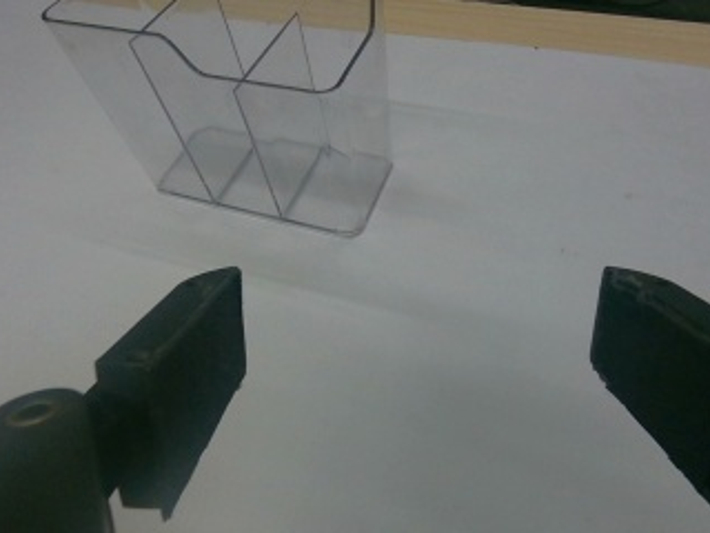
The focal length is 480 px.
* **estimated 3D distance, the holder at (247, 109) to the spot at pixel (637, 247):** 19 cm
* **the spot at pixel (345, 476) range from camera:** 18 cm
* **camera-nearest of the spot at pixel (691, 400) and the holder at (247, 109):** the spot at pixel (691, 400)
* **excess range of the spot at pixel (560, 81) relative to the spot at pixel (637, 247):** 7 cm
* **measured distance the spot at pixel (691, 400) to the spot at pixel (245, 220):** 22 cm
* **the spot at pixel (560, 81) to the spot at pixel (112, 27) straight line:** 25 cm
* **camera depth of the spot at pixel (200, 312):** 8 cm
